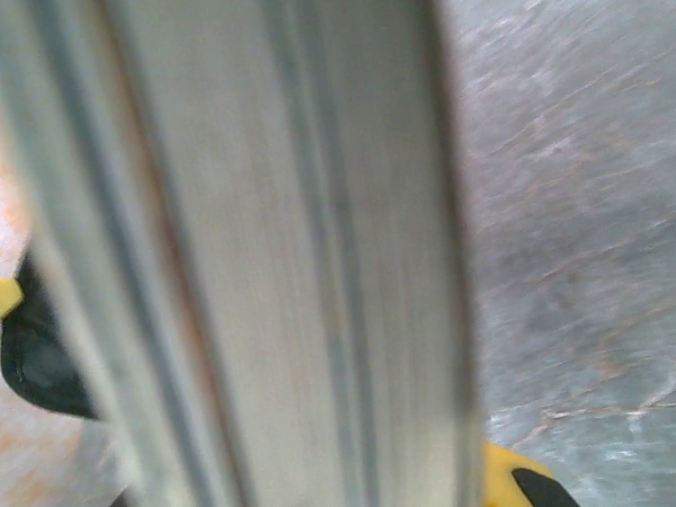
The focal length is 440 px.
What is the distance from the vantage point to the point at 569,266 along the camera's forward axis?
0.294 meters

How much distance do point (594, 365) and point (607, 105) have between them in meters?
0.184

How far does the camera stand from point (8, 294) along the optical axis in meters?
0.264

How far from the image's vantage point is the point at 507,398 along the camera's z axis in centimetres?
29.3

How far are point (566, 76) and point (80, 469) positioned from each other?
0.792 m

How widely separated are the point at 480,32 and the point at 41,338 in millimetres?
436

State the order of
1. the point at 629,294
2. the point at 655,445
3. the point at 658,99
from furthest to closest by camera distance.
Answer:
the point at 658,99
the point at 629,294
the point at 655,445

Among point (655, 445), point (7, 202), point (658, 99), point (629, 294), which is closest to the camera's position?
point (655, 445)

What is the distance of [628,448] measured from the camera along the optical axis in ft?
0.797

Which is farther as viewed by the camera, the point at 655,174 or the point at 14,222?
the point at 14,222

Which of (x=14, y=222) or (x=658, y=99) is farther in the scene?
(x=14, y=222)

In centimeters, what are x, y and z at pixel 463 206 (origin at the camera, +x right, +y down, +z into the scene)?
(10.4, -3.9, 36.3)

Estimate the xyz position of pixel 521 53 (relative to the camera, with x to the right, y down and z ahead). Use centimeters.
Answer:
(15.7, -17.1, 37.3)

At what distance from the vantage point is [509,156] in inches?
13.76

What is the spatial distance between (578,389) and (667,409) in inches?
1.76

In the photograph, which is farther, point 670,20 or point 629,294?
point 670,20

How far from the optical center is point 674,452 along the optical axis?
0.230 meters

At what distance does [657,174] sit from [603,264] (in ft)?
0.217

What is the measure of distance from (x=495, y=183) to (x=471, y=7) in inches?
7.92

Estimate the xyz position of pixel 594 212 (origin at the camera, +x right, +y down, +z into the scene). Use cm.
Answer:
(17.4, -2.8, 29.4)

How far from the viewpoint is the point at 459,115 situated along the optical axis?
15.60 inches

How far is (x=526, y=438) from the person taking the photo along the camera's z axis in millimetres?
278

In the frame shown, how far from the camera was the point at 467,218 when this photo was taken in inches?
14.09
